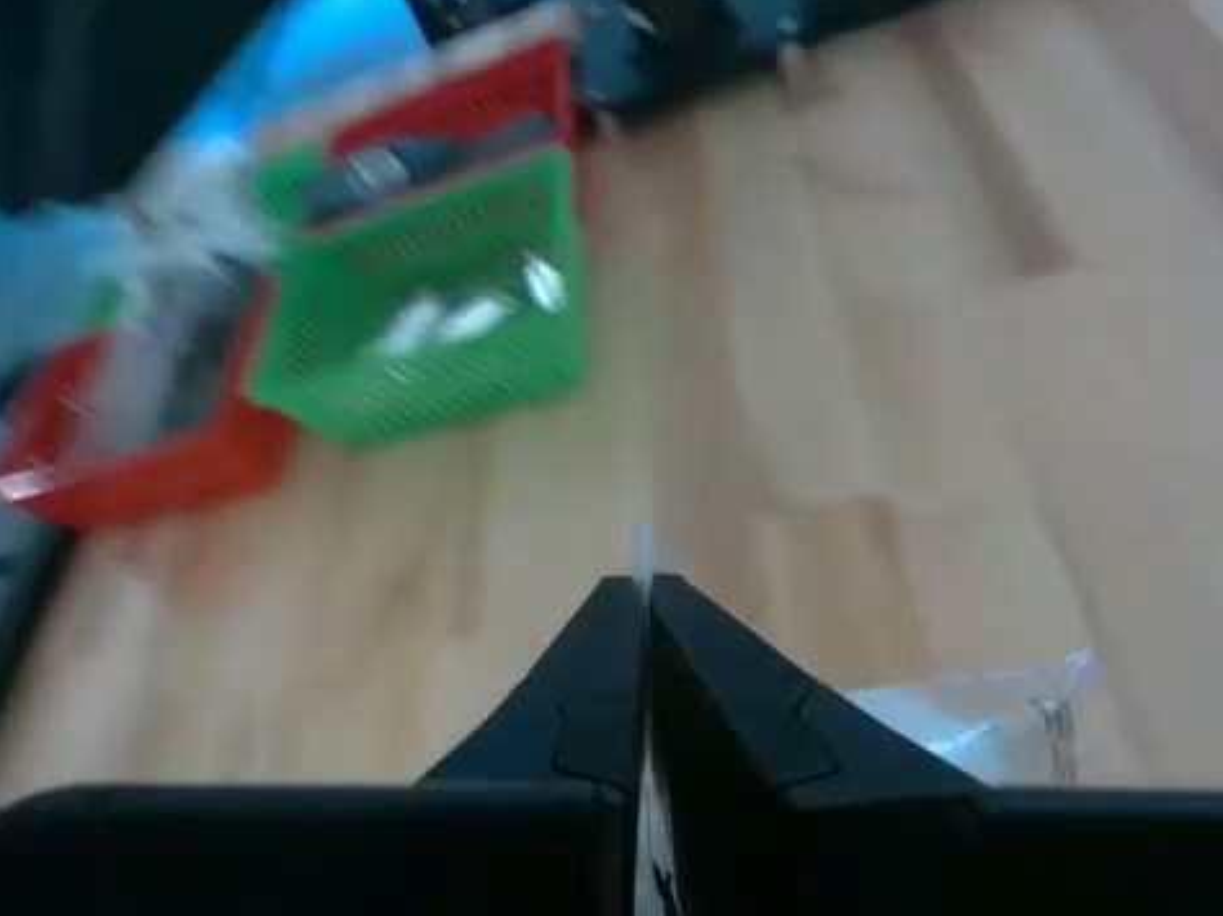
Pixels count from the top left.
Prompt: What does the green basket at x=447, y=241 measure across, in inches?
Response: 6.1 inches

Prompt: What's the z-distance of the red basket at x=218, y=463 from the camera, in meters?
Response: 0.387 meters

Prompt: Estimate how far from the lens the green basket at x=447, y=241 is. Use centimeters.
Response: 42.2 centimeters

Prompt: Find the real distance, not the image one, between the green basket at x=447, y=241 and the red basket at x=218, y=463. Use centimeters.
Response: 15.5 centimeters

